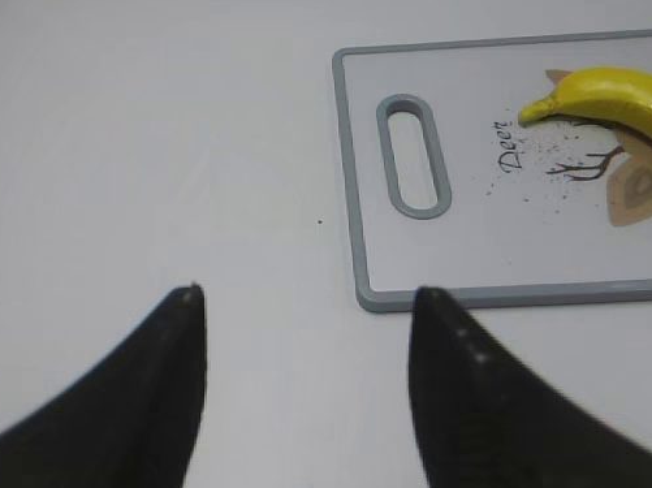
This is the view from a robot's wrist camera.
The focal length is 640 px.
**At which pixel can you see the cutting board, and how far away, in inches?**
488,290, 14.6 in

